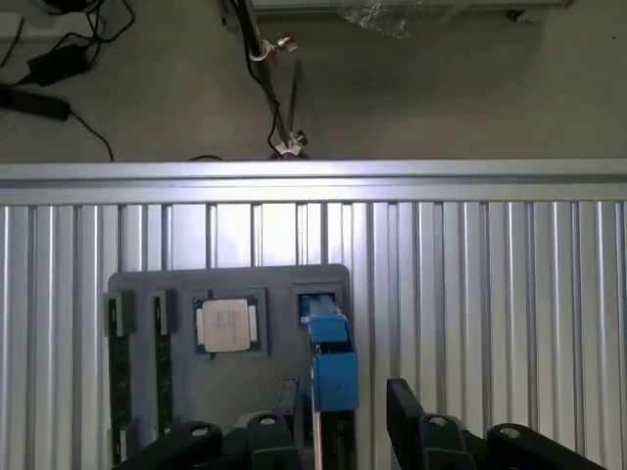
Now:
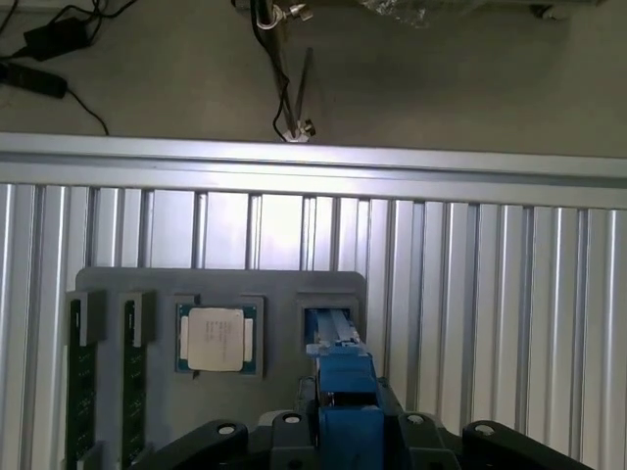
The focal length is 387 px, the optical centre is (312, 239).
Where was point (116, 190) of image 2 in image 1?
[140, 206]
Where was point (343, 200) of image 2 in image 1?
[329, 205]
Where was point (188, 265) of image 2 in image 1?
[203, 266]
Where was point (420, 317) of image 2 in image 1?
[398, 300]
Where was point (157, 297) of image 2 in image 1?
[177, 293]
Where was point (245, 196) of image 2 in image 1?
[248, 206]
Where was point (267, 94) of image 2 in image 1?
[261, 107]
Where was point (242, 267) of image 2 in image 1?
[248, 265]
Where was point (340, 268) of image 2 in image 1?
[329, 262]
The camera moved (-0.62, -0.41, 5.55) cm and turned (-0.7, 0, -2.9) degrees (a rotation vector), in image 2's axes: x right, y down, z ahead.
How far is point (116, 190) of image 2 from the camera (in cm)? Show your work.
In image 1: (140, 206)
Lens distortion: small
Corrected for the turn = (140, 206) rotated by (0.7, 0, 2.9) degrees = (142, 193)
Disparity in x = 142 - 116 = 26 px
Pixels from centre = 142 - 312 = -170 px
Depth = (focal length * move right - pixels from centre * move ahead) / disparity = (387 * (-0.62) - (-170) * 5.55) / 26 = (-239.94 - (-943.5)) / 26 = 703.56 / 26 = 27.1 cm
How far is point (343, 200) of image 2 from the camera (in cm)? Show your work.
In image 1: (329, 205)
Lens distortion: small
Corrected for the turn = (329, 205) rotated by (0.7, 0, 2.9) degrees = (331, 201)
Disparity in x = 331 - 343 = -12 px
Pixels from centre = 331 - 312 = 19 px
Depth = (focal length * move right - pixels from centre * move ahead) / disparity = (387 * (-0.62) - 19 * 5.55) / (-12) = (-239.94 - 105.45) / (-12) = -345.39 / (-12) = 28.8 cm
